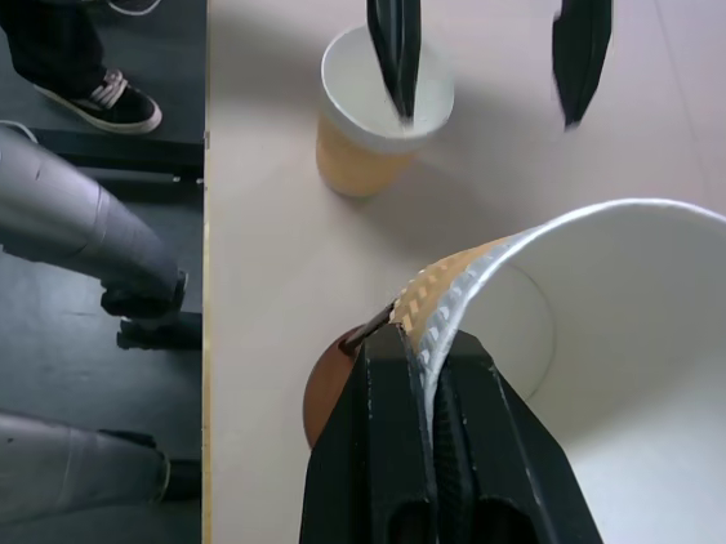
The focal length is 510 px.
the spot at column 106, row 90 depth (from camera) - 0.934 metres.
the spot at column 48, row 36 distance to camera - 0.831 metres.
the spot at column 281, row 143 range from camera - 0.340 metres.
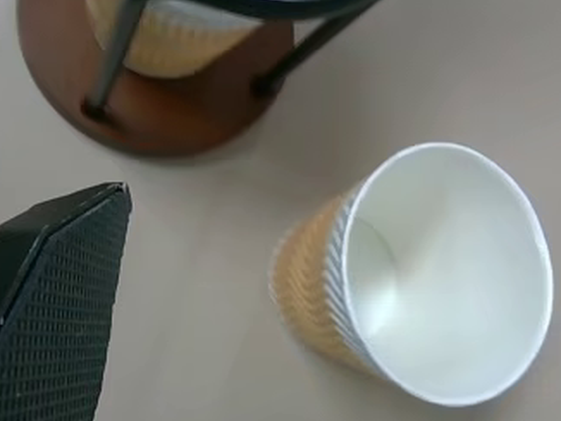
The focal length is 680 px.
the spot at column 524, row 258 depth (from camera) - 0.226 metres.
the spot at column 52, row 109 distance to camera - 0.254 metres.
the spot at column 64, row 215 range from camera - 0.083 metres.
